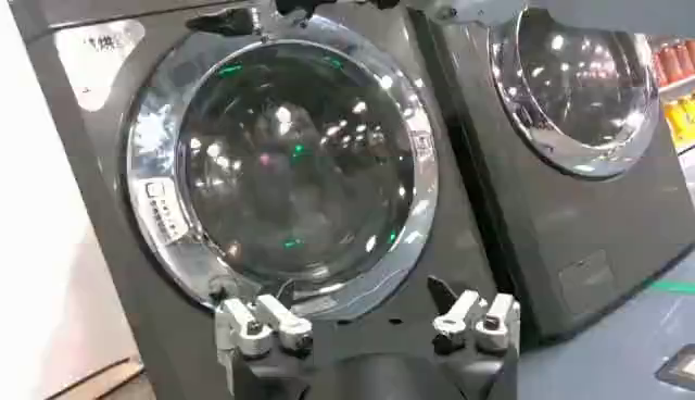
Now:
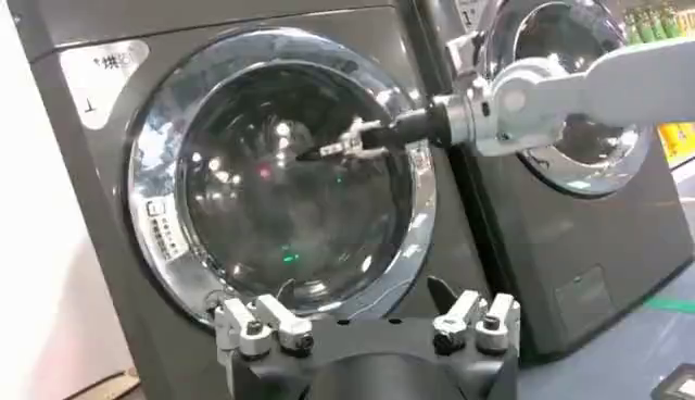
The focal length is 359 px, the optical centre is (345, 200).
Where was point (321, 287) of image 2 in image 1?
[323, 270]
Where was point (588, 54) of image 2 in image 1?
[595, 38]
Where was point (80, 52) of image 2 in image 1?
[76, 32]
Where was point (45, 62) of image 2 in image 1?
[40, 43]
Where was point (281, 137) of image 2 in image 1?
[281, 121]
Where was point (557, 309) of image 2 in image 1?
[561, 292]
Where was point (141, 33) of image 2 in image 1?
[137, 12]
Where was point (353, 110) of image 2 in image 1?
[355, 94]
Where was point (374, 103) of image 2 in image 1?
[377, 87]
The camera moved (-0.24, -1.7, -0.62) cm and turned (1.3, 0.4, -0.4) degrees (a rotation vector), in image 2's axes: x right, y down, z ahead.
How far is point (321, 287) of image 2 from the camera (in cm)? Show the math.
Match in image 1: (323, 270)
Lens distortion: small
With the camera's turn undone = (323, 270) rotated by (-1.3, -0.4, 0.4) degrees = (320, 278)
Disparity in y = 278 − 287 = -9 px, too small to triangulate
Estimated depth ≈ 64.9 cm
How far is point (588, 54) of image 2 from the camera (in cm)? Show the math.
Match in image 1: (595, 38)
Lens distortion: small
With the camera's turn undone = (595, 38) rotated by (-1.3, -0.4, 0.4) degrees = (590, 50)
Disparity in y = 50 − 54 = -4 px, too small to triangulate
Estimated depth ≈ 102.0 cm
